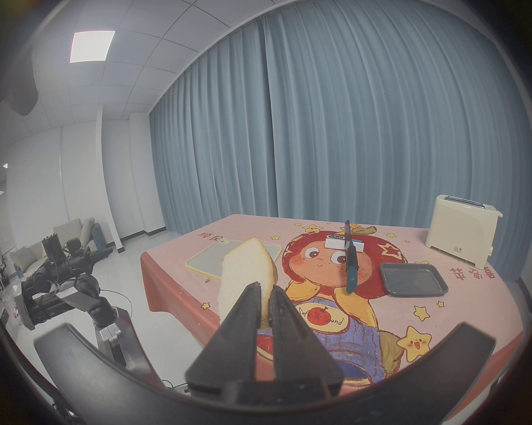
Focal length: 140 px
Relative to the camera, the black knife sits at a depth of 25.3 centimeters.
